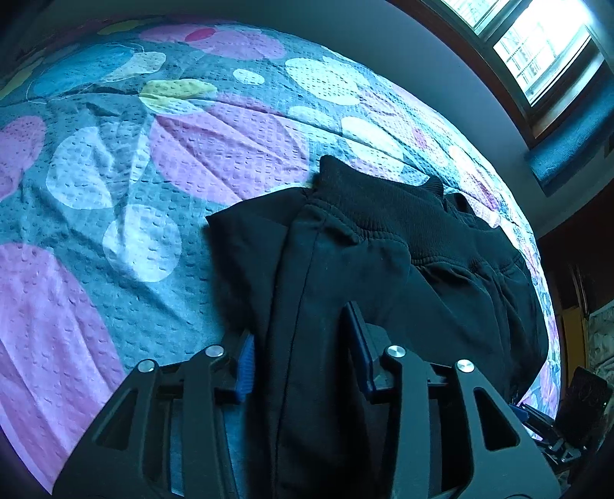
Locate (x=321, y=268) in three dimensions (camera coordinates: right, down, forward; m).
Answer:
(0.007, 0.009, 0.117)

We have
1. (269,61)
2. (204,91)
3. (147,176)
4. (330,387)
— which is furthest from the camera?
(269,61)

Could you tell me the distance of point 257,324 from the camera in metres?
0.097

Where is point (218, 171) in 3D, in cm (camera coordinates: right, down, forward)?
(-5.6, -5.1, 14.0)

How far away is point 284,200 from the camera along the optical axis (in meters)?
0.136

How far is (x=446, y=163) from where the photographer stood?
31.5cm

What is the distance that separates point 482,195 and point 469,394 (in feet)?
1.477

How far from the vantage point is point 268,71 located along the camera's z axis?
21.5 cm

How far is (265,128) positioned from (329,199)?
0.087 m

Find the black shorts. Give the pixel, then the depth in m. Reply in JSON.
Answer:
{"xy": [403, 276], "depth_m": 0.134}

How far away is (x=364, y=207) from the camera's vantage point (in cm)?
15.1

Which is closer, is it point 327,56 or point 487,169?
point 327,56

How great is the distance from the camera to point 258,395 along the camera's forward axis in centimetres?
8.7

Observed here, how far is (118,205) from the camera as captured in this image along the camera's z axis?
0.323 ft

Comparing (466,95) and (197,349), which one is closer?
(197,349)

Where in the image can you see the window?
[537, 50]

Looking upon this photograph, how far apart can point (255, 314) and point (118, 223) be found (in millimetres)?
87

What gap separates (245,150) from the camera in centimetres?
15.5

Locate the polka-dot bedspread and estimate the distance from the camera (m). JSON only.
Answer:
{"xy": [115, 184], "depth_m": 0.101}

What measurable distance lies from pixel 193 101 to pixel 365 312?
200 mm
